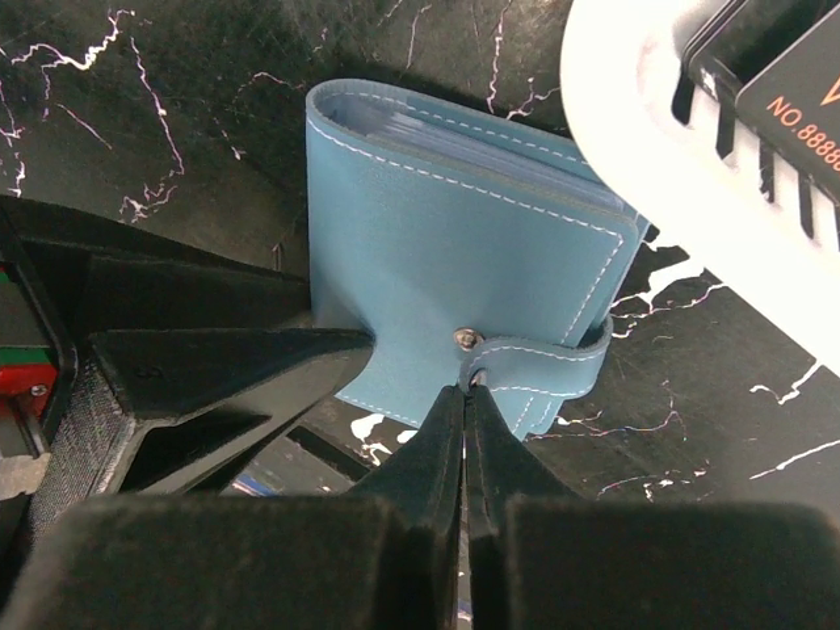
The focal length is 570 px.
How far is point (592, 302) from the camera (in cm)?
12.9
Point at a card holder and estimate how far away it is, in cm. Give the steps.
Position in the image: (477, 236)
Endpoints: (310, 227), (608, 318)
Apparent span = √((608 - 310)² + (318 - 227)²) = 312 px
Real span ≈ 7.5 cm
Depth = focal length × real span / apparent span = 570 × 7.5 / 312 = 13.7 cm
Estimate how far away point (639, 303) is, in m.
0.15
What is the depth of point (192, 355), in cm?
11.2
